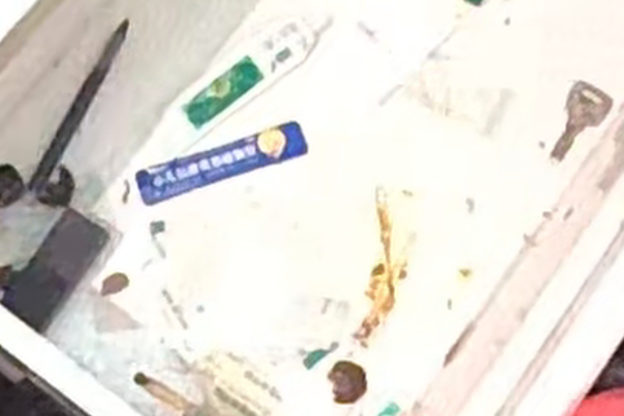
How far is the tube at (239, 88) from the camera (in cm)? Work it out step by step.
Edge pixels: (171, 128), (325, 16)
True size ≈ 10.8 cm
Size in the image = √((325 − 171)² + (128 − 16)²) = 190 px
Focal length ≈ 1140 px
Distance from the camera = focal length × true size / size in the image = 1140 × 10.8 / 190 = 64.8 cm
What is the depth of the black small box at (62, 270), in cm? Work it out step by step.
Edge pixels: (90, 218), (18, 317)
True size ≈ 6.6 cm
Size in the image = √((90 − 18)² + (317 − 218)²) = 122 px
Distance from the camera = focal length × true size / size in the image = 1140 × 6.6 / 122 = 61.7 cm
